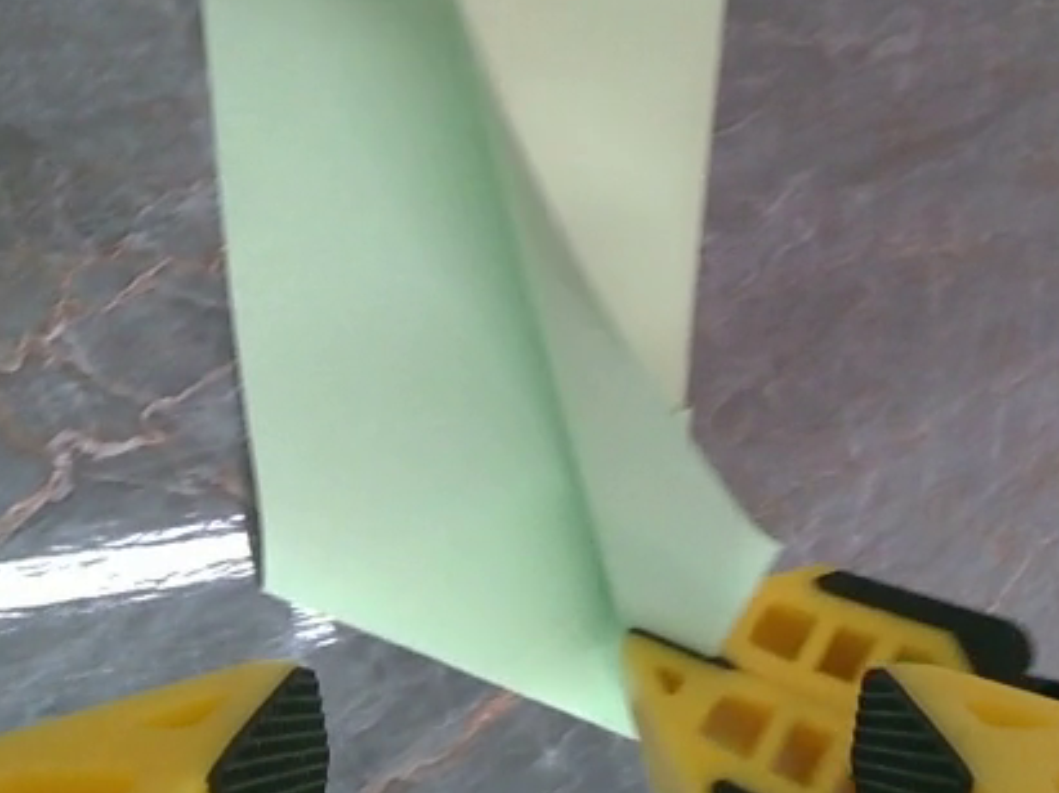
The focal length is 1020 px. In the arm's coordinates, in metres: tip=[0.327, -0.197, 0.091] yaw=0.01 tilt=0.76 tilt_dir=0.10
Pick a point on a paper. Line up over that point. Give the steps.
Paper: pixel (475, 459)
Spot straight below the gripper: (221, 428)
Gap right in the picture ≈ 0.043 m
Gap up in the picture ≈ -0.021 m
Picture right, in the arm's axes = (cos(yaw), sin(yaw)) = (cos(0.01), sin(0.01)) = (1.000, 0.010)
Picture up, in the arm's axes = (-sin(yaw), cos(yaw)) = (-0.010, 1.000)
Move = gap right × picture right + gap up × picture up = 0.043 × (1.000, 0.010) + (-0.021) × (-0.010, 1.000) = (0.043, -0.021) m
Target = tip + move = (0.327, -0.197) + (0.043, -0.021) = (0.370, -0.218) m
Distance to move = √(0.043² + (-0.021)²) = 0.048 m
Already lined up (within 0.02 m)? 0.048 ≥ 0.02, so no
